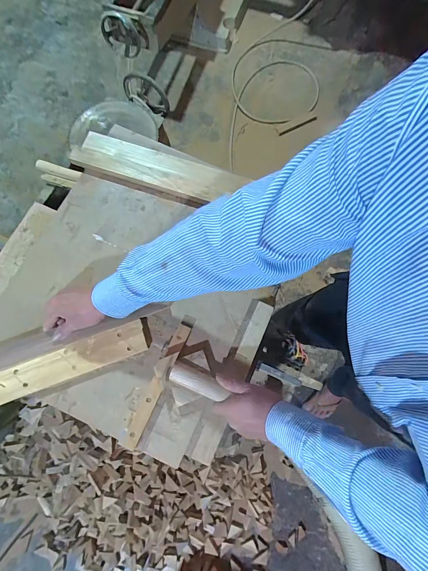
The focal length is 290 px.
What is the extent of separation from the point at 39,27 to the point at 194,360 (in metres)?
2.72

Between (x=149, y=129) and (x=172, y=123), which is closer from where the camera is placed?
(x=149, y=129)

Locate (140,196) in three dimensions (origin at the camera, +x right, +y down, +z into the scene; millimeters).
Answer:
(-171, -205, 669)

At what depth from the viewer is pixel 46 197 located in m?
1.13

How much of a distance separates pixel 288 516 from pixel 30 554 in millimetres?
1098

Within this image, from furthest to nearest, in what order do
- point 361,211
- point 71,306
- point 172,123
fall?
point 172,123 > point 71,306 > point 361,211

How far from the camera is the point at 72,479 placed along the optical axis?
101.4cm

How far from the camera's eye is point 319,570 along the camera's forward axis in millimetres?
1197

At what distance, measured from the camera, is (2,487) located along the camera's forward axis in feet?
4.07

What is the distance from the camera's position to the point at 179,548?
3.873 ft

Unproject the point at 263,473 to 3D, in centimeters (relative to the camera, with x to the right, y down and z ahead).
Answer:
(22.1, 83.2, 127.8)

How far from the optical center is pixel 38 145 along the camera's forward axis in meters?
1.75

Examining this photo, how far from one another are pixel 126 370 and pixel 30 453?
0.82 metres

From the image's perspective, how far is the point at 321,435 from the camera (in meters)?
0.43

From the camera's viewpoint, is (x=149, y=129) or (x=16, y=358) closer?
(x=16, y=358)

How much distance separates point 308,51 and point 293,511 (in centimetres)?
265.9

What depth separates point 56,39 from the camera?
2.02m

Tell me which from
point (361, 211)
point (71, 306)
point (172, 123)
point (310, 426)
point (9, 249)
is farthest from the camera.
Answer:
point (172, 123)

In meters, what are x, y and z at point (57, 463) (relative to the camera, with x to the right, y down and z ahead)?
(-0.521, 0.594, 0.963)

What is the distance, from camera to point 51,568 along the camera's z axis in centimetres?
119.7

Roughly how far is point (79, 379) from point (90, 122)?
1.04m

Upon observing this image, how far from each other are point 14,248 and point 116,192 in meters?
0.27

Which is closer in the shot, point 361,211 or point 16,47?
point 361,211
